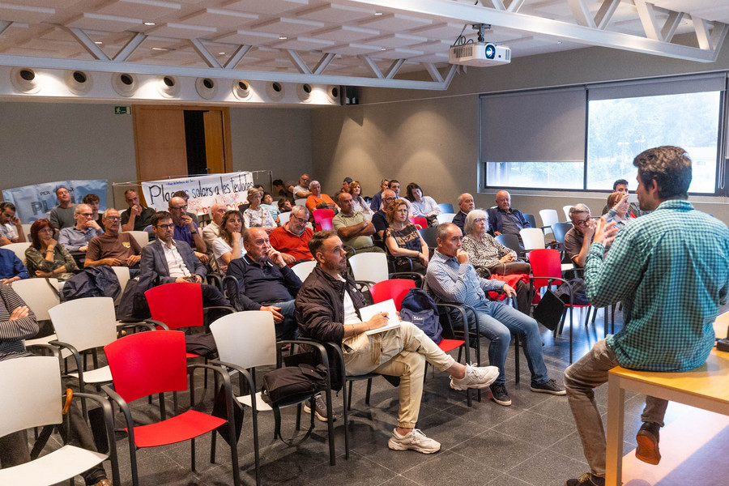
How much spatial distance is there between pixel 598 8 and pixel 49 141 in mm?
9390

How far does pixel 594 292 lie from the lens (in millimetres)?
2316

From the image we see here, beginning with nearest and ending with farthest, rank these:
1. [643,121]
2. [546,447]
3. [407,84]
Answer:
[546,447]
[643,121]
[407,84]

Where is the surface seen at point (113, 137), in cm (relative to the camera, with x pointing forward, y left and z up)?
(1155, 493, 208)

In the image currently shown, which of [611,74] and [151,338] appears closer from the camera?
[151,338]

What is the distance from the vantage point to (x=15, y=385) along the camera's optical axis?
2615mm

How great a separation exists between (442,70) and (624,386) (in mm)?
9978

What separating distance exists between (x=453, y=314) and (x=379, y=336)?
2.89 ft

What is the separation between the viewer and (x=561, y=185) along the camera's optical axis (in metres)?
10.0

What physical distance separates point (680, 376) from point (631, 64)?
7.67 m

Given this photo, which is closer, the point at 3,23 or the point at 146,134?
the point at 3,23

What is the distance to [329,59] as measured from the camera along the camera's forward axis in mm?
9555

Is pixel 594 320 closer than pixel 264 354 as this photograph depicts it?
No

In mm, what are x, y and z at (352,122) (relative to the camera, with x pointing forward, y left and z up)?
(13359, 267, 2732)

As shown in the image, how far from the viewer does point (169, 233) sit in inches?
202

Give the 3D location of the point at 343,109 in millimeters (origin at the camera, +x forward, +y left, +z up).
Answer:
(13508, 493, 3061)

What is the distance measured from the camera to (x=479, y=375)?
3662 mm

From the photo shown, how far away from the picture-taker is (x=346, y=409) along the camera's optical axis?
324cm

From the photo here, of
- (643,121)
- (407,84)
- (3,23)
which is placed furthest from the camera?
(407,84)

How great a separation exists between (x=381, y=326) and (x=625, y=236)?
1.53 m

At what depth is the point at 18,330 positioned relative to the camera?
124 inches

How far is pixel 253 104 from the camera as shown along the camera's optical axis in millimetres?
11906

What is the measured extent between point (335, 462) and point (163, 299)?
1.76m
